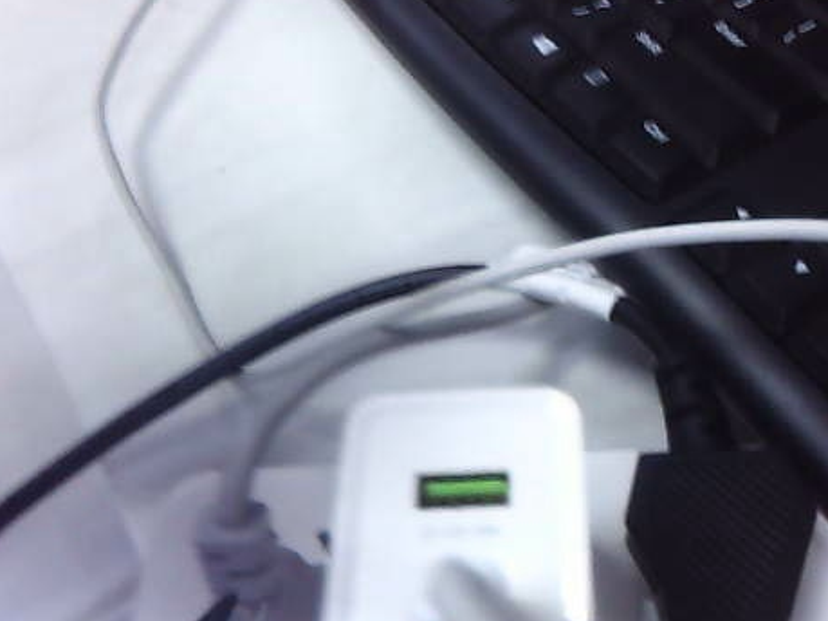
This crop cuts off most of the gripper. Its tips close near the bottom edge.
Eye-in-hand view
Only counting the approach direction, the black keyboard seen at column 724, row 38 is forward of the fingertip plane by 16.5 cm.
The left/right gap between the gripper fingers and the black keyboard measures 6.0 cm right.
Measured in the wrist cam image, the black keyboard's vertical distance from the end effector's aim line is 2.3 cm up.
